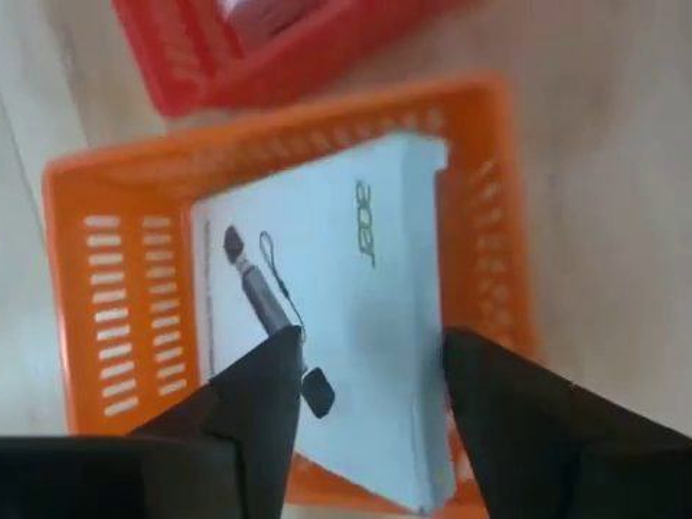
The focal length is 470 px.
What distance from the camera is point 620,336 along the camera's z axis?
16.3cm

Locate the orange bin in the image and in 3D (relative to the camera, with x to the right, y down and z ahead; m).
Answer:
[69, 289], at (-0.090, 0.010, 0.148)

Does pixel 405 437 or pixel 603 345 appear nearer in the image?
pixel 405 437

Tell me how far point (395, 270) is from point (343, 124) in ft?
0.166

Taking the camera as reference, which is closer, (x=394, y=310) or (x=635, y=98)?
(x=394, y=310)

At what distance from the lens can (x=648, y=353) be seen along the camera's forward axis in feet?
0.528

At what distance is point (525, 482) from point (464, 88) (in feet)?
0.298

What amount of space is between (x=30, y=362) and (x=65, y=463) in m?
0.260

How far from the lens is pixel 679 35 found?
154mm

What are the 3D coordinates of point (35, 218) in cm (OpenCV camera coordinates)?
(-16.3, -2.2, 23.8)

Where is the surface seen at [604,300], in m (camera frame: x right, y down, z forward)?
(0.090, 0.014, 0.164)

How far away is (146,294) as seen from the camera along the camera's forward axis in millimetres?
175

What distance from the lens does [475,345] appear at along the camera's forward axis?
9.4 centimetres

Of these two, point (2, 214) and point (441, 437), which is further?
point (2, 214)

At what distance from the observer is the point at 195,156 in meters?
0.147

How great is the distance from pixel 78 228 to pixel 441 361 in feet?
0.412

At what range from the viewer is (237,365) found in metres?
0.082

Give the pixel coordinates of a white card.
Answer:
[364,332]

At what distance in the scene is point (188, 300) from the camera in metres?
0.188
